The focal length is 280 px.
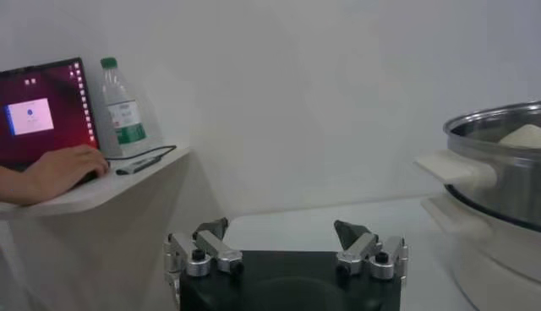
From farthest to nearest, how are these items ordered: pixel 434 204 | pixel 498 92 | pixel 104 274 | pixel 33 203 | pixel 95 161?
pixel 104 274, pixel 498 92, pixel 95 161, pixel 33 203, pixel 434 204

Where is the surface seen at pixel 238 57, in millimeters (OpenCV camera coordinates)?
(-77, -232, 648)

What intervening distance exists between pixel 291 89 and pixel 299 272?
0.54 m

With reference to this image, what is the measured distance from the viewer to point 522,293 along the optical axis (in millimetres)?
274

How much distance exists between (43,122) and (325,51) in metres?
0.75

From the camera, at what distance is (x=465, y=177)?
276 mm

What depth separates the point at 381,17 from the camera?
57.9cm

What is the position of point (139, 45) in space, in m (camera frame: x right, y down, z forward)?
(-0.328, -0.275, 0.682)

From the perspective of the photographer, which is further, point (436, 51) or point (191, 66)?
point (191, 66)

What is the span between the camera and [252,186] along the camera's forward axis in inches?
28.45

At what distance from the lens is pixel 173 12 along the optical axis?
64.8cm

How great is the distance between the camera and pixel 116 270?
88.1 cm

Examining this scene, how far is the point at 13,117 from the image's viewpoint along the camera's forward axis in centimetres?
73.7

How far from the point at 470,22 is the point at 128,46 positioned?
769 millimetres

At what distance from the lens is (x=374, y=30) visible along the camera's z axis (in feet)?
1.93

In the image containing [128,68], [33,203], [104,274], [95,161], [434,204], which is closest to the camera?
[434,204]

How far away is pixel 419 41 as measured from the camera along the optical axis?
22.79 inches

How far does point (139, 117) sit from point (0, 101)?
15.73 inches

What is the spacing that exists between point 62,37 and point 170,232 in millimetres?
592

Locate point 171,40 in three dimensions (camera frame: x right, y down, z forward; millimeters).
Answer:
(-242, -280, 665)

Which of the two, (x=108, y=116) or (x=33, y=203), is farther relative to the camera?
(x=108, y=116)

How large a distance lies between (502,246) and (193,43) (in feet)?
2.20

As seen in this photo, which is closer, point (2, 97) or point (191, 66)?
point (191, 66)
